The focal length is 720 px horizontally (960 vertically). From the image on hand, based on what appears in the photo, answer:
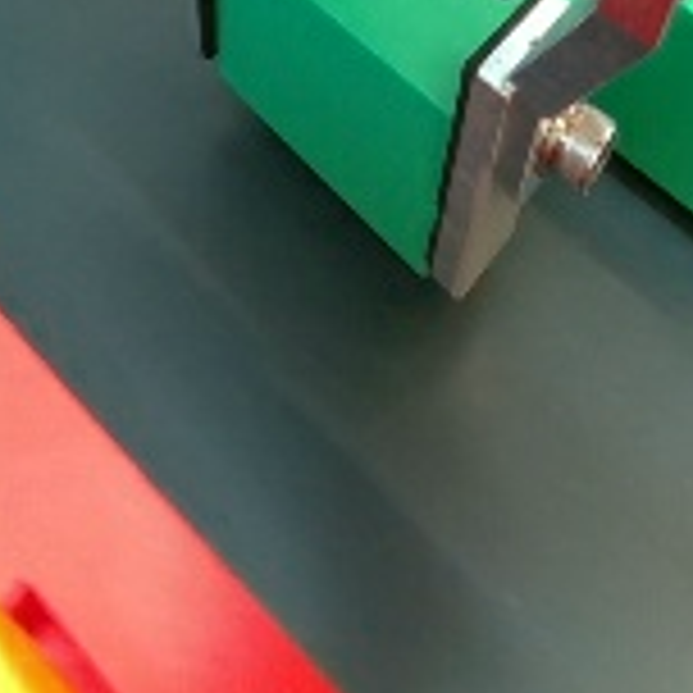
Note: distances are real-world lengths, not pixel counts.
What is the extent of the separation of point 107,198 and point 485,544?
97mm

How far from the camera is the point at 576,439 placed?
13.9 centimetres

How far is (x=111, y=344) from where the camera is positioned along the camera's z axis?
14.2cm

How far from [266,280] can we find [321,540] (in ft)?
0.14

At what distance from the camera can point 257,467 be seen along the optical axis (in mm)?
133

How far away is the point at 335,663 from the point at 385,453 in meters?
0.03

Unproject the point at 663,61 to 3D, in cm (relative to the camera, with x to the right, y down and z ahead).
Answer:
(7.0, -4.7, 15.9)

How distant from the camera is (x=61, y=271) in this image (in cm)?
14.8

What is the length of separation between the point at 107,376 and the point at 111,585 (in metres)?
0.07

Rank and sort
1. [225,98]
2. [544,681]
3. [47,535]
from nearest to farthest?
[47,535] < [544,681] < [225,98]

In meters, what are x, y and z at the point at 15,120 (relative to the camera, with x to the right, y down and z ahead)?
(-0.080, -0.041, 0.164)

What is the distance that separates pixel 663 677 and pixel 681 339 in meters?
0.05

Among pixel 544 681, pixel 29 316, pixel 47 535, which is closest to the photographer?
pixel 47 535

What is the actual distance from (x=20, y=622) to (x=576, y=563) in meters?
0.09

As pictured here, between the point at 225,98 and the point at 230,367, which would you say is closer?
the point at 230,367

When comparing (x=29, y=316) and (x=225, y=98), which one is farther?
(x=225, y=98)

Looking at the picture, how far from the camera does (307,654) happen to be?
121 mm

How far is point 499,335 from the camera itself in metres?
0.15

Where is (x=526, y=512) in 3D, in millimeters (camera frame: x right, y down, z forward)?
(32, 22, 132)

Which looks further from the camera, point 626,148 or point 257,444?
point 626,148

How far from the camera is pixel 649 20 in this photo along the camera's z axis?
0.10 meters

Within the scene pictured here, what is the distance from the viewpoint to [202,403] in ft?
0.45

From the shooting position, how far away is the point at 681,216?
6.34 inches
